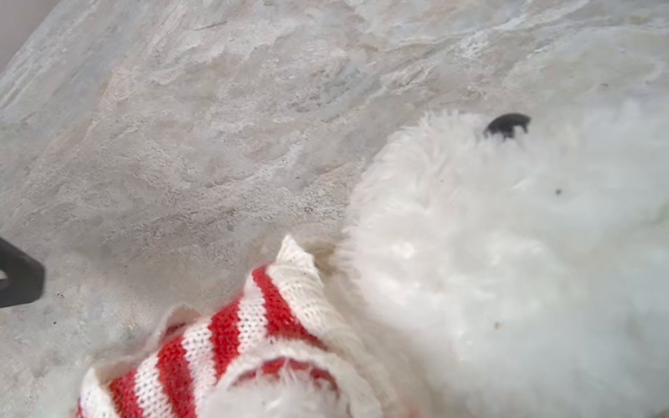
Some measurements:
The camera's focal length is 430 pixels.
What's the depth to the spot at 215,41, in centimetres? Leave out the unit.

43

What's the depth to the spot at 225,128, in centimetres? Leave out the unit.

36

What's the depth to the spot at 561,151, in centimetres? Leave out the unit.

14

